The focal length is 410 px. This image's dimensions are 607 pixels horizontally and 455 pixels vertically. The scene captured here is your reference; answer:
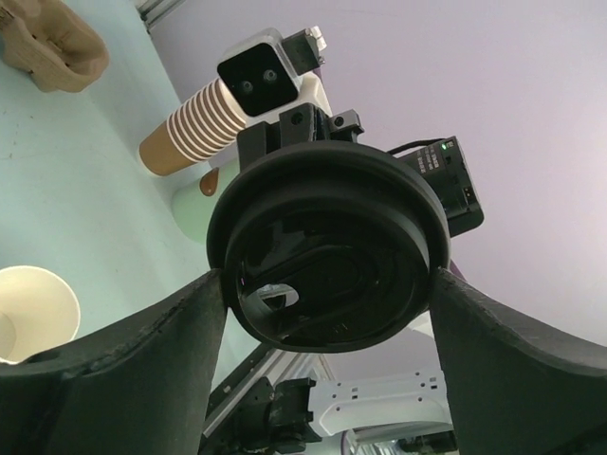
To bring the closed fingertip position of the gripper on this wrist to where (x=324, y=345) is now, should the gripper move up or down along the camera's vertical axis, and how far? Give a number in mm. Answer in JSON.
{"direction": "down", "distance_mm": 28}

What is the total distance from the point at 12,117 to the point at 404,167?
22.30 inches

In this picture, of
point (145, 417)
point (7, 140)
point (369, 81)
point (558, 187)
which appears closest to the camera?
point (145, 417)

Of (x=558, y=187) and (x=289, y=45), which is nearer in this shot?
(x=289, y=45)

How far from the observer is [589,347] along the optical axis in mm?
74

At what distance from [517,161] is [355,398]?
1.589 ft

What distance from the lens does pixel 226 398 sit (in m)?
0.647

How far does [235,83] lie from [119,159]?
0.449 metres

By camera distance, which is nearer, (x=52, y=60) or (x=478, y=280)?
(x=52, y=60)

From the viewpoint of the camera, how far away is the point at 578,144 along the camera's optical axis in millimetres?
646

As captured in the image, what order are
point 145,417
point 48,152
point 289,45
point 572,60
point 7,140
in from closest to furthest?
point 145,417 < point 289,45 < point 7,140 < point 48,152 < point 572,60

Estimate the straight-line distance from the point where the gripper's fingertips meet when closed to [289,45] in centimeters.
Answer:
16.7

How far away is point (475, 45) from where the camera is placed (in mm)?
671

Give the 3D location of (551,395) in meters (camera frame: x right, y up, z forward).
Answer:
(0.042, -0.028, 0.065)

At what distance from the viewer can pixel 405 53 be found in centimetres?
71.5

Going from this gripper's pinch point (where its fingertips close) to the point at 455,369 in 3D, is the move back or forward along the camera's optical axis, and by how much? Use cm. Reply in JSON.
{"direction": "back", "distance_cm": 3.2}

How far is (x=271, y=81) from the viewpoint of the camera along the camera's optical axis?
25.9cm

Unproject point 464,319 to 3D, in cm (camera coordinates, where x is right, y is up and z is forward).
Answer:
(4.4, -2.5, 10.8)

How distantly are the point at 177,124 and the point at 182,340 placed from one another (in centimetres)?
56.5

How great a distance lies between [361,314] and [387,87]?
67.4 cm

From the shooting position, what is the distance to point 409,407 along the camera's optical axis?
0.494 metres

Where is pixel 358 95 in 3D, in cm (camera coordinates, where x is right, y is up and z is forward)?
(10.4, 25.0, 76.4)

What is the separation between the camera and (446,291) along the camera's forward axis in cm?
12.4

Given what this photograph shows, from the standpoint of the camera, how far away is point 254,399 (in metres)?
0.676

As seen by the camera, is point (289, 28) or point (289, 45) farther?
point (289, 28)

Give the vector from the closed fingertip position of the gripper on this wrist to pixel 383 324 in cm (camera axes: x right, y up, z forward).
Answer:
(2.1, -1.8, 0.1)

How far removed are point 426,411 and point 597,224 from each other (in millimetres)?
457
